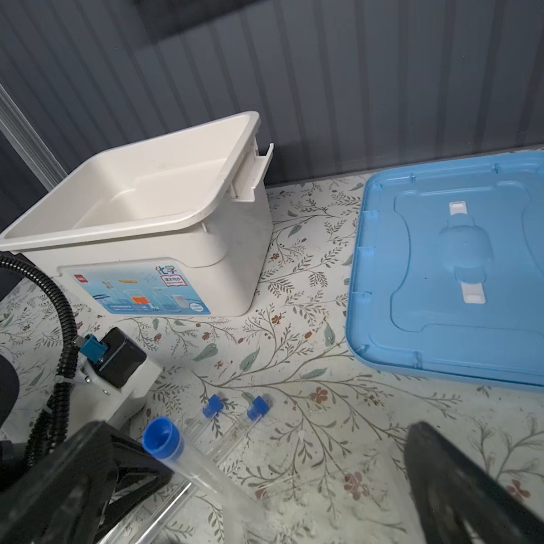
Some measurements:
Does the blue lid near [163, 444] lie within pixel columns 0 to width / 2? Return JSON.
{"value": "yes"}

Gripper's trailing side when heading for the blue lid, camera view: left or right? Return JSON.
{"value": "right"}

